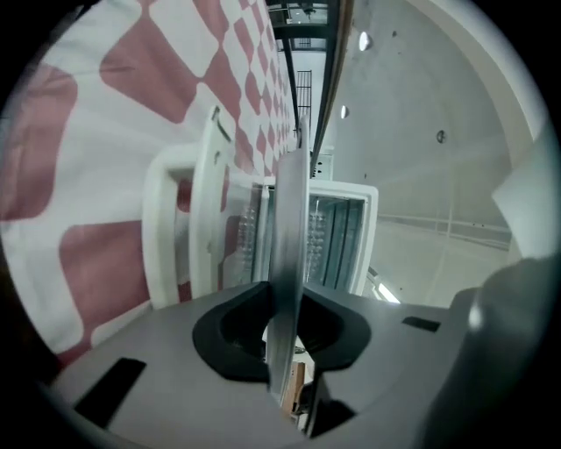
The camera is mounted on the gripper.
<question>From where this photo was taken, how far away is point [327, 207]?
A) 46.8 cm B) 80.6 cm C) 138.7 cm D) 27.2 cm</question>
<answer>A</answer>
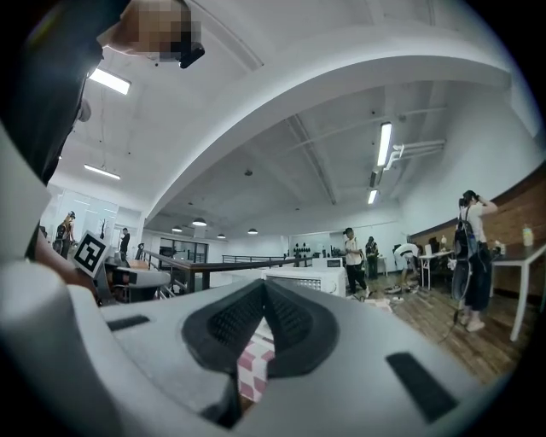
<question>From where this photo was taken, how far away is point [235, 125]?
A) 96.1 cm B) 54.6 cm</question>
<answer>A</answer>
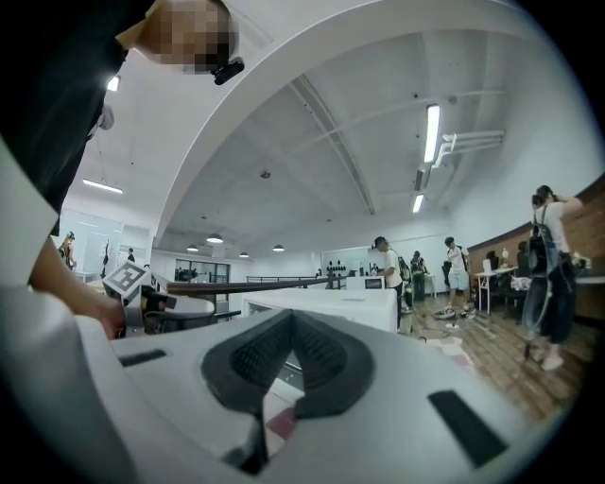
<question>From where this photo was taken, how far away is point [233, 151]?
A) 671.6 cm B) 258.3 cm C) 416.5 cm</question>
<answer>B</answer>
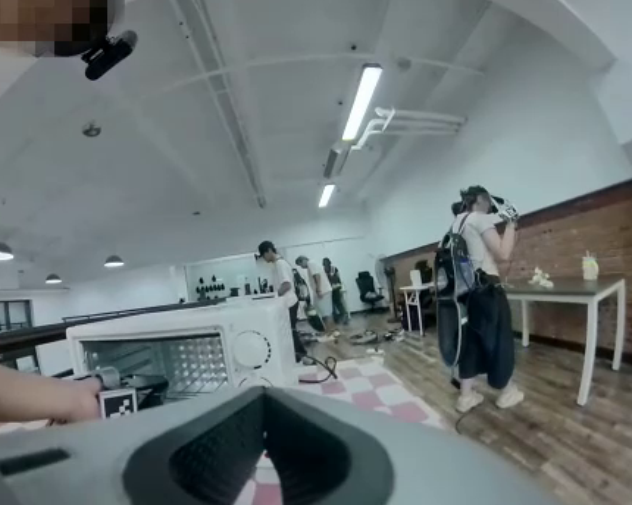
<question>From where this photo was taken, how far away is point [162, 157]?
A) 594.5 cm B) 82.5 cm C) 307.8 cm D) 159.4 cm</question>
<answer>C</answer>
